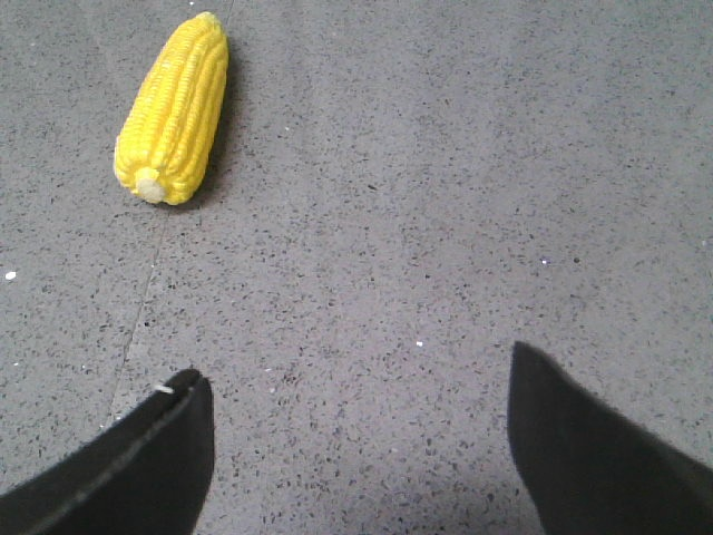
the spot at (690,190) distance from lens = 0.331 meters.
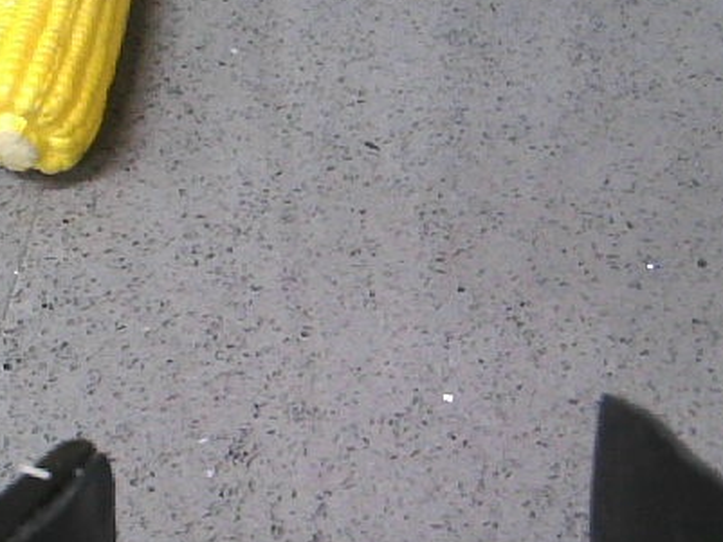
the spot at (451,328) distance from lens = 0.292 meters.
